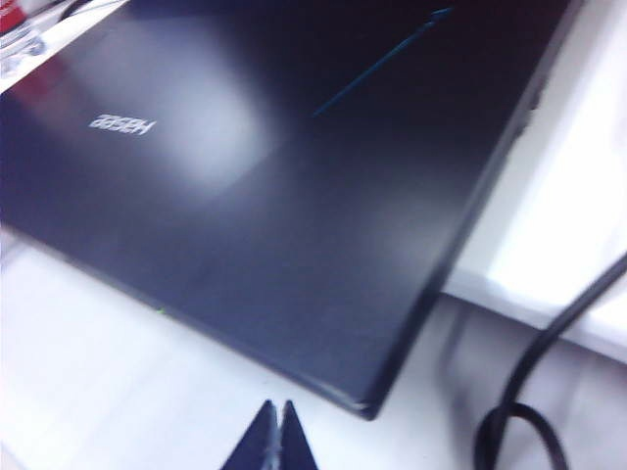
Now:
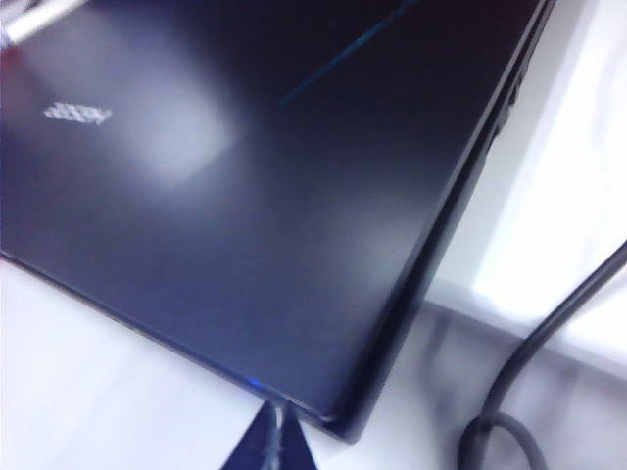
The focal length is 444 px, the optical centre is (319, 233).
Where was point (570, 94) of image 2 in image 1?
[607, 85]
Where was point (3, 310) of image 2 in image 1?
[36, 286]
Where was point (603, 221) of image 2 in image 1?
out of view
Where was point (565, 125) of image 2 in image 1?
[602, 114]
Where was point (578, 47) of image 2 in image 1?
[615, 42]
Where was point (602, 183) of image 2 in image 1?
out of view
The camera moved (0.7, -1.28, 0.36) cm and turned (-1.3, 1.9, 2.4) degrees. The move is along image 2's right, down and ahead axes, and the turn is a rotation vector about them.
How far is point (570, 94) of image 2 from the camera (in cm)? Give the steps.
In image 1: (607, 85)
Lens distortion: small
Corrected for the turn = (607, 85) rotated by (1.3, -1.9, -2.4) degrees = (582, 65)
Disparity in y = 65 - 94 = -29 px
Pixels from centre = 65 - 233 = -168 px
Depth = (focal length * move down - pixels from centre * move ahead) / disparity = (444 * (-1.28) - (-168) * 0.36) / (-29) = (-568.32 - (-60.48)) / (-29) = -507.84 / (-29) = 17.5 cm
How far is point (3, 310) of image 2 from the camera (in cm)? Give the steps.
In image 1: (36, 286)
Lens distortion: small
Corrected for the turn = (36, 286) rotated by (1.3, -1.9, -2.4) degrees = (18, 289)
Disparity in y = 289 - 310 = -21 px
Pixels from centre = 289 - 233 = 56 px
Depth = (focal length * move down - pixels from centre * move ahead) / disparity = (444 * (-1.28) - 56 * 0.36) / (-21) = (-568.32 - 20.16) / (-21) = -588.48 / (-21) = 28.0 cm
